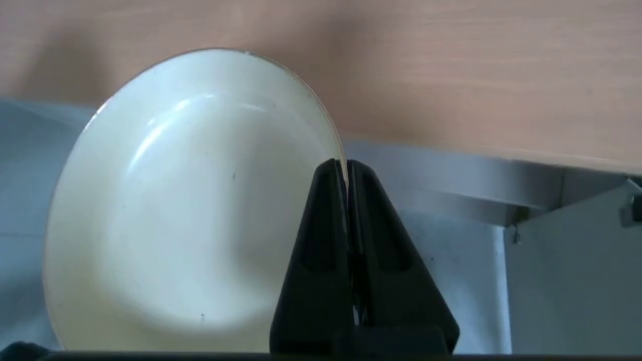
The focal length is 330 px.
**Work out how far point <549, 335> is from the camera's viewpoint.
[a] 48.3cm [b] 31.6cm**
[a] 48.3cm

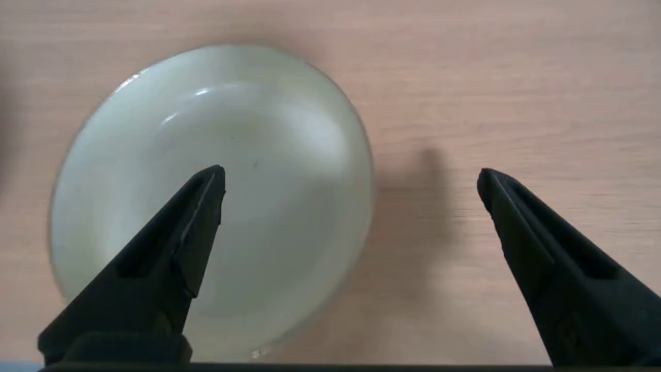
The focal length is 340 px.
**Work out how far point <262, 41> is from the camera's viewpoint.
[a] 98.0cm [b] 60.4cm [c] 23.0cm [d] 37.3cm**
[c] 23.0cm

